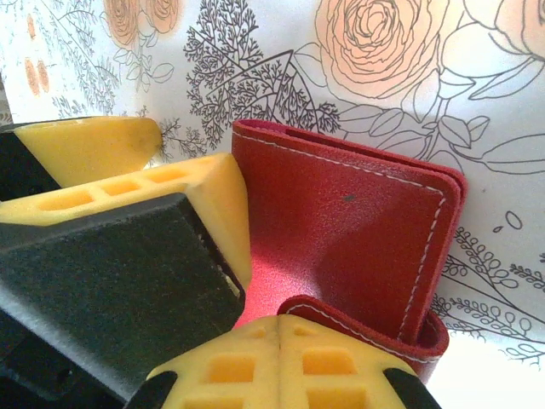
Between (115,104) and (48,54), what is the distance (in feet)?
0.408

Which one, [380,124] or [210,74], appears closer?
[380,124]

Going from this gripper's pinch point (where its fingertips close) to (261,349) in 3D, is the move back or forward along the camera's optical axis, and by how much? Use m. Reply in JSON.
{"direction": "back", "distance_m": 0.022}

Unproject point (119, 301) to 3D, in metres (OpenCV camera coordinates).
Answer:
(-0.030, 0.019, 0.064)

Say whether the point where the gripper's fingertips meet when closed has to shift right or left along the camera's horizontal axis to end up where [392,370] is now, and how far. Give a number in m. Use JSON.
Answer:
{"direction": "right", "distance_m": 0.021}

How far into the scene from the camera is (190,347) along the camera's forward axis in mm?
78

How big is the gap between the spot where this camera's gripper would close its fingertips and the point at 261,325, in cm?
1.2

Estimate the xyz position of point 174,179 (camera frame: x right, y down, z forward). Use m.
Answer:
(-0.026, -0.006, 0.085)

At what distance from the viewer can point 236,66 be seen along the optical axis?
4.90 inches

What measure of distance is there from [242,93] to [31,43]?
282 millimetres

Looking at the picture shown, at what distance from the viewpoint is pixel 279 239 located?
0.107m

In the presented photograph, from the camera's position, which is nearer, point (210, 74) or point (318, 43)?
point (318, 43)

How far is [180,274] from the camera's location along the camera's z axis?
0.231 feet

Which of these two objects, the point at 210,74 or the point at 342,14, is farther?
the point at 210,74

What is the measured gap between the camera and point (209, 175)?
3.25 inches

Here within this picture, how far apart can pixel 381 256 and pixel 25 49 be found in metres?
0.376

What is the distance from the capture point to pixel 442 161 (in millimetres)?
83

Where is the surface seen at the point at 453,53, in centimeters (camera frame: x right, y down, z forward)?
(4.1, -3.5, 7.5)

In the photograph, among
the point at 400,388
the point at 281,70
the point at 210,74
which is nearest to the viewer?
the point at 400,388

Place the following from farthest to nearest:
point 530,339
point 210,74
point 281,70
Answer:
point 210,74, point 281,70, point 530,339

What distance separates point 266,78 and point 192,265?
74mm

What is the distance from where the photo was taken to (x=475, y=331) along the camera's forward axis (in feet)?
0.288

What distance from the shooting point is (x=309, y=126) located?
0.108 metres

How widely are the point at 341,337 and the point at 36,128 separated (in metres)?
0.151

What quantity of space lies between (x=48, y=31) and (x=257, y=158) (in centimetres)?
25.6

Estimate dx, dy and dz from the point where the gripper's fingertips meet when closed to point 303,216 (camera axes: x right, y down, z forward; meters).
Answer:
(0.007, -0.032, 0.005)

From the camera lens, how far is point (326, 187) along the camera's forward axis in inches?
3.58
